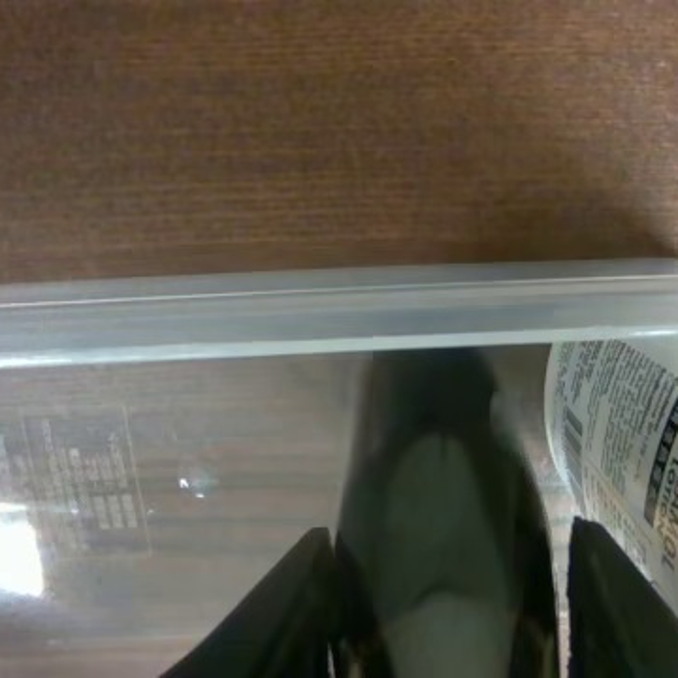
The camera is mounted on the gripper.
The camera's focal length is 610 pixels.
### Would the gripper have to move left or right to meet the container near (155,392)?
Left

